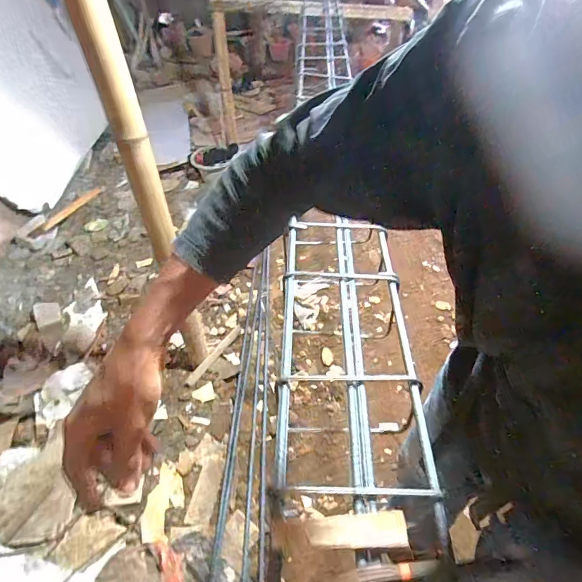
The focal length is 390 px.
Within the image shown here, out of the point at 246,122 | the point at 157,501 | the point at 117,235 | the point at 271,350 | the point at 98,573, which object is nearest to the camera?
the point at 98,573

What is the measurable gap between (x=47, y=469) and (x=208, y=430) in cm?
48.8

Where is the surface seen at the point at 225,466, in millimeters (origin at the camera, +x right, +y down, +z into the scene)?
(-208, 561, 1252)

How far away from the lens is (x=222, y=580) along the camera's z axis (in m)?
1.06

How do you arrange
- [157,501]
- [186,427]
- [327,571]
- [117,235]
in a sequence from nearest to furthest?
[327,571] → [157,501] → [186,427] → [117,235]

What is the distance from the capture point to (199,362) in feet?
5.01

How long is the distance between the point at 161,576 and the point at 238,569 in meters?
0.20

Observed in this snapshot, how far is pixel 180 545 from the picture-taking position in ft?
3.56

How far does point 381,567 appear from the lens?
39.9cm

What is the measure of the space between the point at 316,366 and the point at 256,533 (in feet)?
1.87

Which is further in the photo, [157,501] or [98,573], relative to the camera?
[157,501]

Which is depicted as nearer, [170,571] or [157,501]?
[170,571]

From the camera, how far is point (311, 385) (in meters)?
1.43

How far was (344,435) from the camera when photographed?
1.31 meters

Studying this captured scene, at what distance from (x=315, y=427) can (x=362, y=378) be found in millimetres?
835

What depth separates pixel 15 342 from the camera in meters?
1.64

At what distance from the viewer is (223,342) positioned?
61.07 inches

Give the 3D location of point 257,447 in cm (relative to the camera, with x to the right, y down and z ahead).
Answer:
(-10.9, 50.9, 127.9)

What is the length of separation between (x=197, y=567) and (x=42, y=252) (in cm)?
161.6

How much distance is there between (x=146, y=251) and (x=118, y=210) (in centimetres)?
43.5

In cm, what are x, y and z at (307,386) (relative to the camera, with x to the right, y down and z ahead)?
(6.0, 34.5, 141.7)

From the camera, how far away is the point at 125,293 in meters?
1.78
